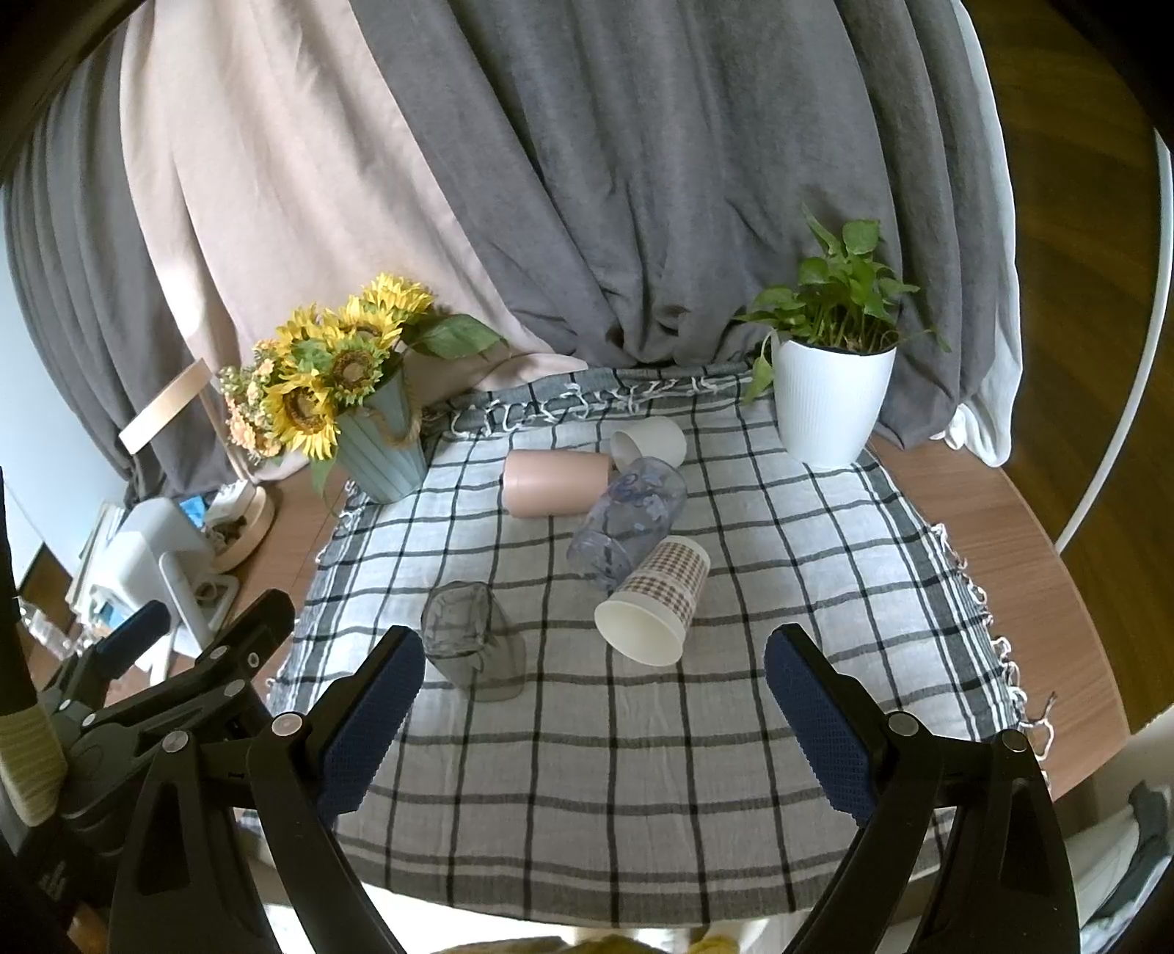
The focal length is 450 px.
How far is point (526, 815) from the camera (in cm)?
27.1
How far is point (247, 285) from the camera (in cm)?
43.5
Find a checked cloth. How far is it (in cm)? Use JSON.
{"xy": [625, 793], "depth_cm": 27.4}
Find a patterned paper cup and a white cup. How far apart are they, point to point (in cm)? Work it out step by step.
Patterned paper cup: at (646, 621), depth ≈ 31.5 cm
White cup: at (650, 435), depth ≈ 46.3 cm
Offset in the image plane ≈ 15.6 cm
Depth offset = 46.3 - 31.5 = 14.8 cm
Total distance = √(offset in the image plane² + depth offset²) = √(15.6² + 14.8²) = 21.5 cm
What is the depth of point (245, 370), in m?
0.375
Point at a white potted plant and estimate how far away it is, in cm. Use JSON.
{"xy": [829, 349], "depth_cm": 36.3}
